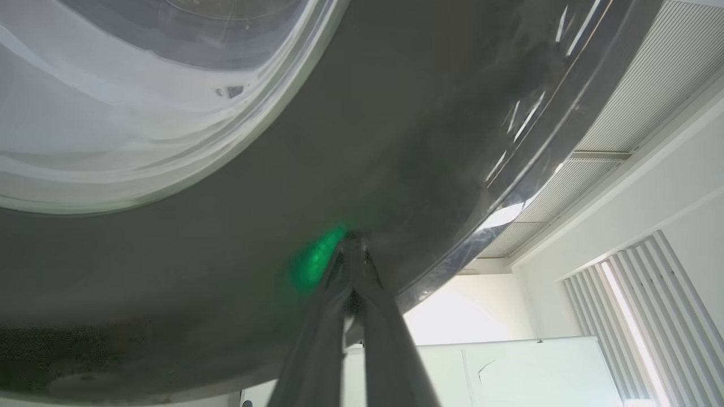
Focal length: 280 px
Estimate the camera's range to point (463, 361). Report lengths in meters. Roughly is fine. 1.16 m
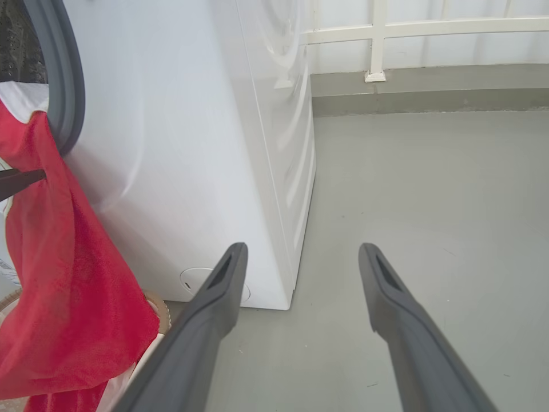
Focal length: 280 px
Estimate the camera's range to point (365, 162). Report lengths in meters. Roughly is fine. 0.77 m
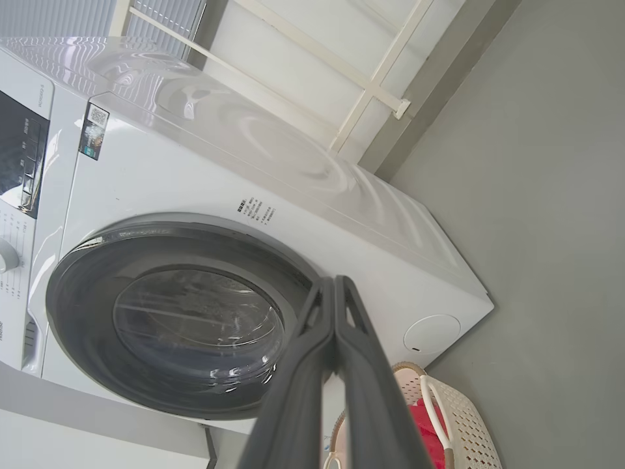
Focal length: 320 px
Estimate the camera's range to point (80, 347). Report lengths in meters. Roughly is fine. 0.51 m
